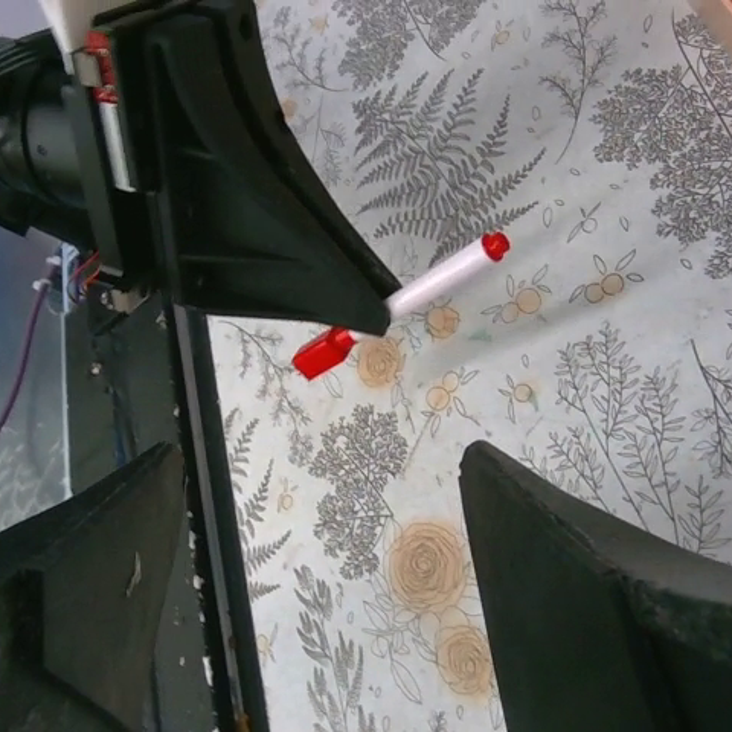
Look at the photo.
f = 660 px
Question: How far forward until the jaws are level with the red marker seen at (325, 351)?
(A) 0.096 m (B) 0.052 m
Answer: (A) 0.096 m

